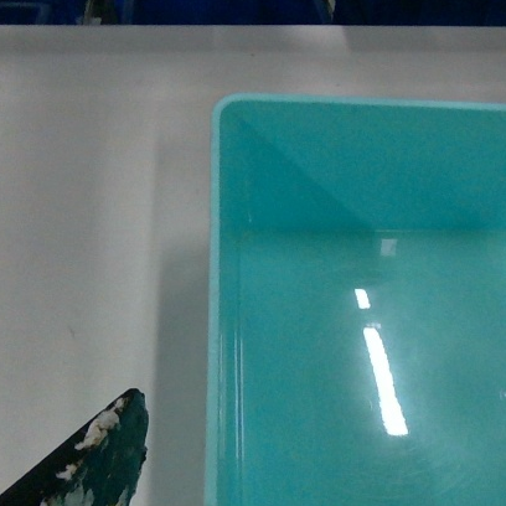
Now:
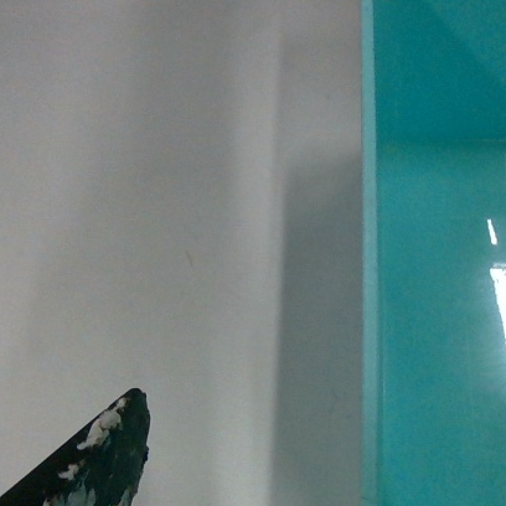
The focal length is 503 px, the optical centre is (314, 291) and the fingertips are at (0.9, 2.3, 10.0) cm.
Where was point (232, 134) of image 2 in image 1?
[111, 221]
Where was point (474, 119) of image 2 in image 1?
[314, 215]
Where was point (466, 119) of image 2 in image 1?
[308, 215]
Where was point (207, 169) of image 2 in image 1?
[88, 251]
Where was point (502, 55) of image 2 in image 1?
[325, 172]
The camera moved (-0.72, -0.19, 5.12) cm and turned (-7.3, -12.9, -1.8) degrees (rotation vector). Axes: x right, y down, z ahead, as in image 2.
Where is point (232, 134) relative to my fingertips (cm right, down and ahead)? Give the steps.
In image 1: (111, 221)
Lens distortion: small
Without the rotation = (111, 221) rotated by (7.3, 12.9, 1.8) degrees = (233, 156)
Shift in y = 156 - 134 = 22 px
Pixels from centre = 156 - 291 = -135 px
Depth = (focal length × move down - pixels from centre × move ahead) / shift = (503 × (-0.19) - (-135) × 5.12) / 22 = (-95.57 - (-691.2)) / 22 = 595.63 / 22 = 27.1 cm
Right of the camera = (x - centre x) × depth / focal length = (232 - 314) × 27.1 / 503 = -4.4 cm
Down from the camera = (y - centre y) × depth / focal length = (134 - 291) × 27.1 / 503 = -8.5 cm
Offset = (right, down, depth) - fingertips = (-4.4, -8.5, 27.1) - (0.9, 2.3, 10.0) = (-5.3, -10.8, 17.1) cm
Would closing now pinch that exact spot? no
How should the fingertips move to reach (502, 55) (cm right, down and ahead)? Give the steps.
In image 1: (325, 172)
Lens distortion: small
Without the rotation = (325, 172) rotated by (7.3, 12.9, 1.8) degrees = (449, 99)
Shift in x = 449 - 502 = -53 px
Pixels from centre = 449 - 314 = 135 px
Depth = (focal length × move right - pixels from centre × move ahead) / shift = (503 × (-0.72) - 135 × 5.12) / (-53) = (-362.16 - 691.2) / (-53) = -1053.36 / (-53) = 19.9 cm
Right of the camera = (x - centre x) × depth / focal length = (502 - 314) × 19.9 / 503 = 7.4 cm
Down from the camera = (y - centre y) × depth / focal length = (55 - 291) × 19.9 / 503 = -9.3 cm
Offset = (right, down, depth) - fingertips = (7.4, -9.3, 19.9) - (0.9, 2.3, 10.0) = (6.5, -11.6, 9.9) cm
Would closing now pinch that exact spot? no
